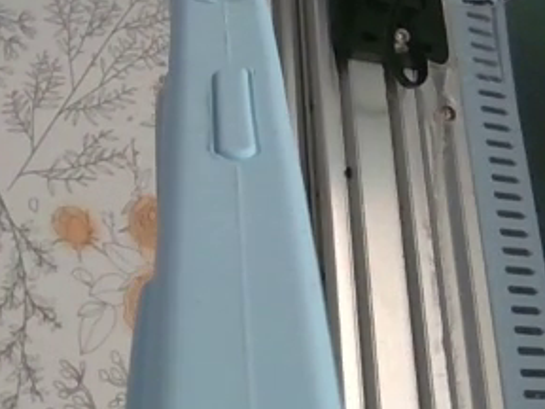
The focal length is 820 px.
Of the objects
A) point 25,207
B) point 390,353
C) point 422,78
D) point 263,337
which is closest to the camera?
point 263,337

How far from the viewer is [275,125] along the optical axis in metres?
0.093

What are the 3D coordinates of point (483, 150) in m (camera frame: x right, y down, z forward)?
(0.119, -0.031, 0.477)

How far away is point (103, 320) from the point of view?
0.363 meters

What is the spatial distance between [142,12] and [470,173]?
0.659 ft

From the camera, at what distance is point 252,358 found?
0.072m

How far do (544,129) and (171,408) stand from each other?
18.47 inches

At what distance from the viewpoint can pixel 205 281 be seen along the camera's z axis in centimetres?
7.7

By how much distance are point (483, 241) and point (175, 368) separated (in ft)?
1.318

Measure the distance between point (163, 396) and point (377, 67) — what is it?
422 millimetres

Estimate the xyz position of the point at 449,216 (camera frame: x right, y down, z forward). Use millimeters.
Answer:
(94, 7, 451)

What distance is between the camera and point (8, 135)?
379 mm

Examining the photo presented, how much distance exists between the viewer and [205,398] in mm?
68

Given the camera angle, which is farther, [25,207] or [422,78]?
[422,78]

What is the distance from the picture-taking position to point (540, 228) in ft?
1.544

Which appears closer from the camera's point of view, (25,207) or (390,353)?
(25,207)

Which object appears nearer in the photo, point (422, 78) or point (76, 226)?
point (76, 226)

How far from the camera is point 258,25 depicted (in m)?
0.106

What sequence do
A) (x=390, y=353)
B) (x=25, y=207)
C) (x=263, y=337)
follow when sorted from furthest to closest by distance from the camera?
(x=390, y=353) > (x=25, y=207) > (x=263, y=337)

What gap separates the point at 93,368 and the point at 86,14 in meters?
0.183

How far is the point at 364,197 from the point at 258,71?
341 mm

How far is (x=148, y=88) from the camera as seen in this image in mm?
416

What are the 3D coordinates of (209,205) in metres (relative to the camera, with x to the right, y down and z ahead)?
(-0.007, 0.000, 0.083)
